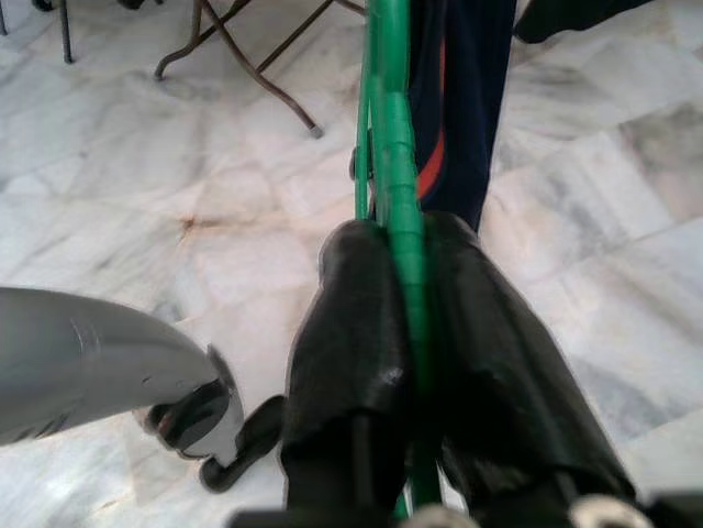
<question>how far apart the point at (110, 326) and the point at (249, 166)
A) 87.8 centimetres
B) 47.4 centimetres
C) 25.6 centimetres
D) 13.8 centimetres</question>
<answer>A</answer>
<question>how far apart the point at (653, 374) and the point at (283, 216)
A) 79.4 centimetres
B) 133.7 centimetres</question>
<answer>A</answer>
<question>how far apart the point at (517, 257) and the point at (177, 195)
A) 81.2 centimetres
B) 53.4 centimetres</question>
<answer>A</answer>
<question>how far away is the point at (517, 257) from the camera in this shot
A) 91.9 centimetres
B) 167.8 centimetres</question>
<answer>A</answer>
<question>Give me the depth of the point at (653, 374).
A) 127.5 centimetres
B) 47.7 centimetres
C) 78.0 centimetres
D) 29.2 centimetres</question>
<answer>C</answer>
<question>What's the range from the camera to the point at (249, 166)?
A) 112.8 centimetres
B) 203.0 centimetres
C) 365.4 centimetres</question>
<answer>A</answer>
